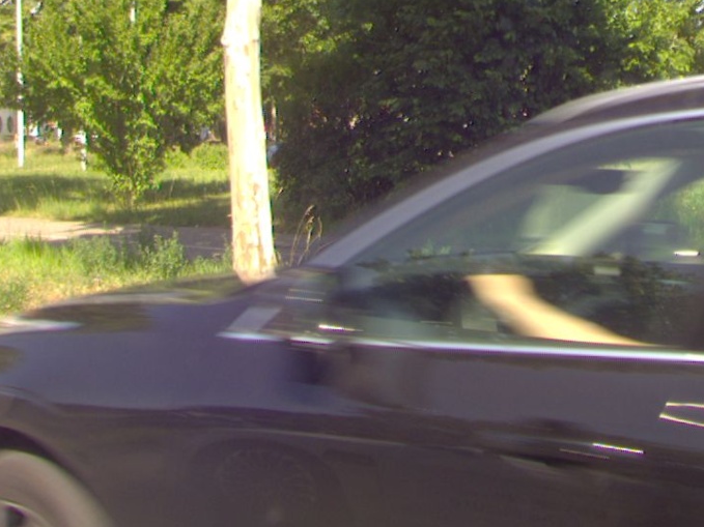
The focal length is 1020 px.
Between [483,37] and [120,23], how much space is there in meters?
9.30

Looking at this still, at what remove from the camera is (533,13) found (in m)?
13.5

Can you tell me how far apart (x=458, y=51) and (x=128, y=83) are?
8742mm

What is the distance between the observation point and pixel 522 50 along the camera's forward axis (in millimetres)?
14159

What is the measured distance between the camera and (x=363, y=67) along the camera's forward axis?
58.9 ft

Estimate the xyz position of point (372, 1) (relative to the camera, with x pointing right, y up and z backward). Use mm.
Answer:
(356, 3925, -15546)

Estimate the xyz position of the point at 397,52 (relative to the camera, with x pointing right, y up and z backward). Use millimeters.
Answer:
(733, 3108, -15328)

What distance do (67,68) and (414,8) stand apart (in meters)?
9.82

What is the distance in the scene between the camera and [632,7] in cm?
1526

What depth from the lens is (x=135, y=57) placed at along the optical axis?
20.5 metres

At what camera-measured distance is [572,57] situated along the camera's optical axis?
1410cm

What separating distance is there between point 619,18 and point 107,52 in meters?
10.3

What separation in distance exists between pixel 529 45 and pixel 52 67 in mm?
9967

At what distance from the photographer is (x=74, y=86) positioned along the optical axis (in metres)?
20.5

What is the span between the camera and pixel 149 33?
67.8 ft

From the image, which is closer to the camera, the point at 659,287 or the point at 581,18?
the point at 659,287

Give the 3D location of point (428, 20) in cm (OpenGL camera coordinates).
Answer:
(114, 341, -1452)

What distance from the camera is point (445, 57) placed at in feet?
44.8

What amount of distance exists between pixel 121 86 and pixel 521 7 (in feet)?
31.0
